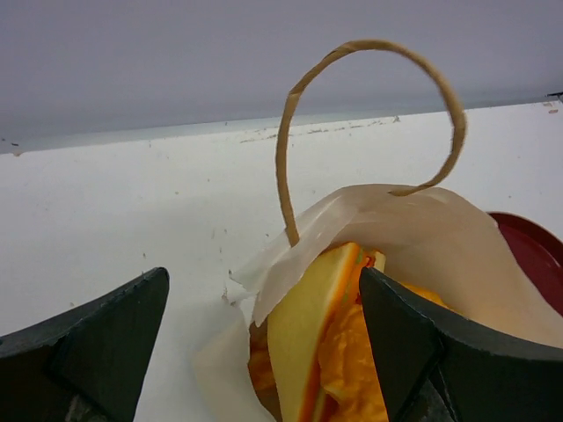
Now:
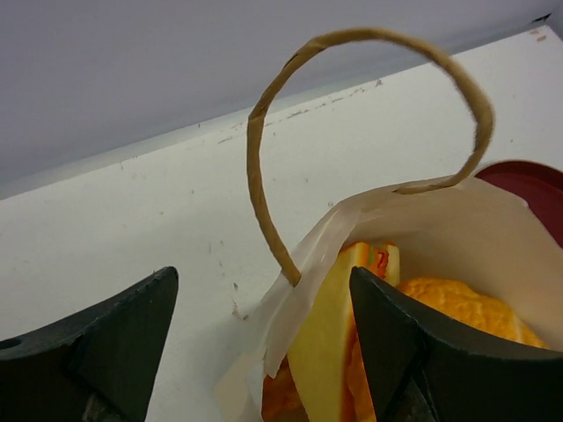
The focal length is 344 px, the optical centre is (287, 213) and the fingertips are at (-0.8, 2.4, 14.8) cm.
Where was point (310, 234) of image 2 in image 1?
[312, 207]
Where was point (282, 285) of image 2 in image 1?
[282, 241]
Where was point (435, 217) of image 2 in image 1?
[418, 232]
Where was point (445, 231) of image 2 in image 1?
[428, 247]
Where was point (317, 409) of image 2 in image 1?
[287, 379]
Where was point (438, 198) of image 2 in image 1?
[426, 210]
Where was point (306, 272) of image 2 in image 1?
[304, 239]
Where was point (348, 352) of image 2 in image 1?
[324, 331]
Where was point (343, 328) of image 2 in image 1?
[323, 311]
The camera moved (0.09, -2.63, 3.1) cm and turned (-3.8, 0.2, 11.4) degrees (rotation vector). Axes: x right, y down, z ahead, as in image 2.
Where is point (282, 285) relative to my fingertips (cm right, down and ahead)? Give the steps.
Match in image 1: (282, 241)
Lens distortion: small
Corrected for the turn = (282, 241) rotated by (3.8, -0.2, -11.4) degrees = (284, 219)
Parallax in y = 219 - 285 = -66 px
Pixels from centre = 219 - 213 = 6 px
Depth = (focal length * move down - pixels from centre * move ahead) / parallax = (344 * (-2.63) - 6 * 3.1) / (-66) = (-904.72 - 18.6) / (-66) = -923.32 / (-66) = 14.0 cm
Right of the camera = (x - centre x) * depth / focal length = (282 - 287) * 14.0 / 344 = -0.2 cm
Down from the camera = (y - centre y) * depth / focal length = (285 - 213) * 14.0 / 344 = 2.9 cm
Offset = (right, down, depth) - fingertips = (-0.2, 2.9, 14.0) - (-0.8, 2.4, 14.8) = (0.6, 0.5, -0.8) cm
Would closing now pinch that exact spot? yes
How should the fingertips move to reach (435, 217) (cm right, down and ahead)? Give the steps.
Match in image 1: (418, 232)
Lens distortion: small
Corrected for the turn = (418, 232) rotated by (3.8, -0.2, -11.4) degrees = (416, 183)
Parallax in y = 183 - 217 = -34 px
Pixels from centre = 183 - 213 = -30 px
Depth = (focal length * move down - pixels from centre * move ahead) / parallax = (344 * (-2.63) - (-30) * 3.1) / (-34) = (-904.72 - (-93)) / (-34) = -811.72 / (-34) = 23.9 cm
Right of the camera = (x - centre x) * depth / focal length = (435 - 287) * 23.9 / 344 = 10.3 cm
Down from the camera = (y - centre y) * depth / focal length = (217 - 213) * 23.9 / 344 = 0.3 cm
Offset = (right, down, depth) - fingertips = (10.3, 0.3, 23.9) - (-0.8, 2.4, 14.8) = (11.1, -2.1, 9.1) cm
Would closing now pinch that exact spot? no
